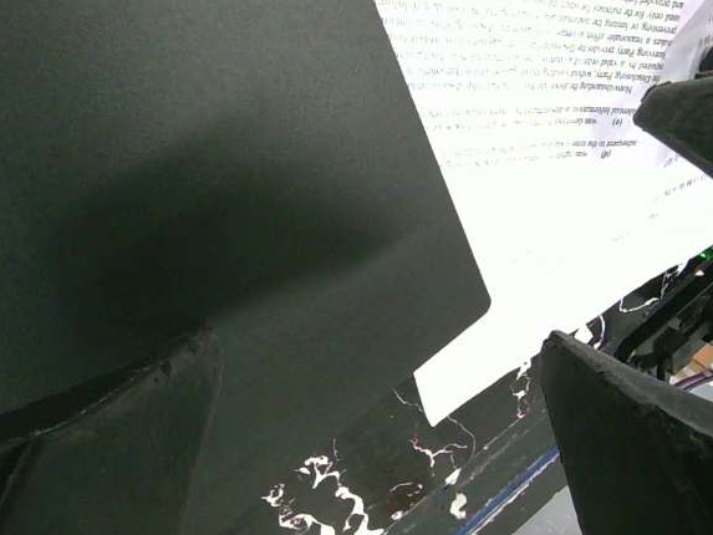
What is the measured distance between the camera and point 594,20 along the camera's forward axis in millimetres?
179

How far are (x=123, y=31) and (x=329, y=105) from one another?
5.2 centimetres

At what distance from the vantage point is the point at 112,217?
133 millimetres

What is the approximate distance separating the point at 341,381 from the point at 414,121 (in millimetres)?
99

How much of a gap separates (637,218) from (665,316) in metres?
0.10

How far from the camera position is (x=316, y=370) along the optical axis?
0.633ft

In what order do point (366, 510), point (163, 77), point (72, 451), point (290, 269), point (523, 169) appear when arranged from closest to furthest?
point (72, 451), point (163, 77), point (290, 269), point (523, 169), point (366, 510)

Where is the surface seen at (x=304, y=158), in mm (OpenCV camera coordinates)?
(-14, -30, 151)

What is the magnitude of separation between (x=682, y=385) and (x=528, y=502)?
0.15 meters

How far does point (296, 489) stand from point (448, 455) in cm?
8.8

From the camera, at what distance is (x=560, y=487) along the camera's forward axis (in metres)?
0.37

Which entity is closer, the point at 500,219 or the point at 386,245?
the point at 386,245

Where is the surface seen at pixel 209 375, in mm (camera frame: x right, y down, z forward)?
(-38, 28, 144)

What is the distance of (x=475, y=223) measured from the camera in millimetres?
198

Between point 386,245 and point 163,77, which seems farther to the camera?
point 386,245

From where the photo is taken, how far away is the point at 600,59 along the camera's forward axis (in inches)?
7.43

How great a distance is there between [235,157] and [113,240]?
0.04m

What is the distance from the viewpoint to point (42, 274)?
132 mm

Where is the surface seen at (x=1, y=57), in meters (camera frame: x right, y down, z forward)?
(-0.069, -0.041, 0.109)

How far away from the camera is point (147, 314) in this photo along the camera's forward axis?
0.15 m

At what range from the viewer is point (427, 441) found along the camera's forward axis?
25.6 cm

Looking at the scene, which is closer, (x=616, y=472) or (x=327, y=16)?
(x=616, y=472)

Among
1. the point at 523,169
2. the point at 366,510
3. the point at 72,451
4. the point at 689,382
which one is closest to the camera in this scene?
the point at 72,451
